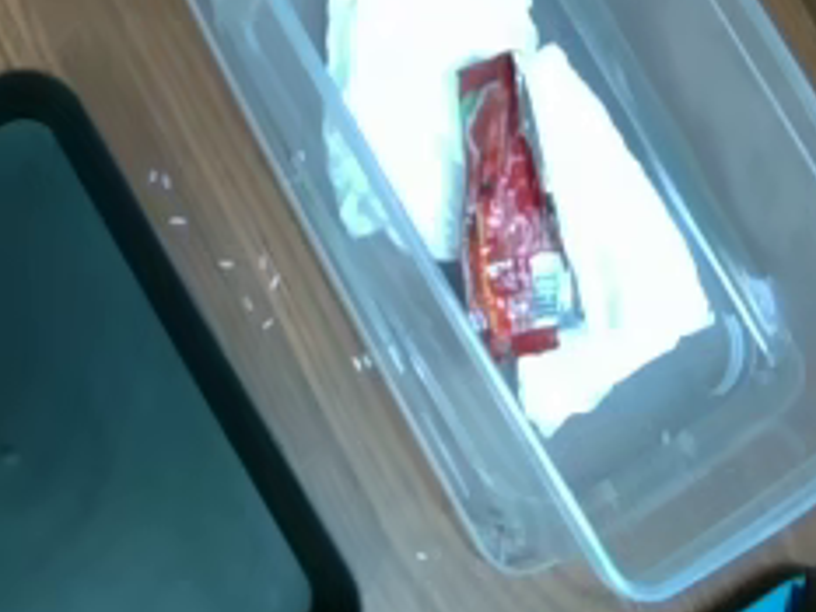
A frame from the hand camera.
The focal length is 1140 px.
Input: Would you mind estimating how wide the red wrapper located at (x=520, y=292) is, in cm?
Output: About 3.9 cm
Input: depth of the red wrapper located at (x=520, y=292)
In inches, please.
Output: About 19.6 in
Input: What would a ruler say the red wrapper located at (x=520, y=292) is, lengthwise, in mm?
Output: About 128 mm
